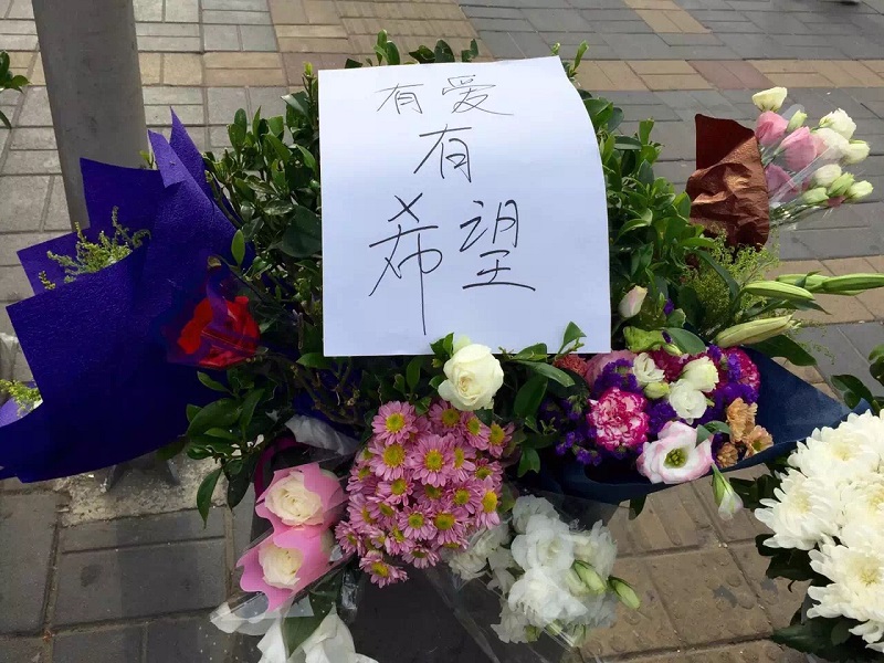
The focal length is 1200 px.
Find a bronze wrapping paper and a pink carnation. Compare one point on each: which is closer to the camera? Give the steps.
Bronze wrapping paper: at (729, 182), depth ≈ 135.7 cm
Pink carnation: at (620, 420), depth ≈ 115.7 cm
Comparison: 115.7 < 135.7
Closer to the camera: pink carnation
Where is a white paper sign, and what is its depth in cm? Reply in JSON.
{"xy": [461, 208], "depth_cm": 114.2}
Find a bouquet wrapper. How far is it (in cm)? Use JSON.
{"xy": [775, 416], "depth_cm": 124.8}
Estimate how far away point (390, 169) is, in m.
1.145
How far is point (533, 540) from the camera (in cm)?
118.2
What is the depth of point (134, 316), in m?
1.144
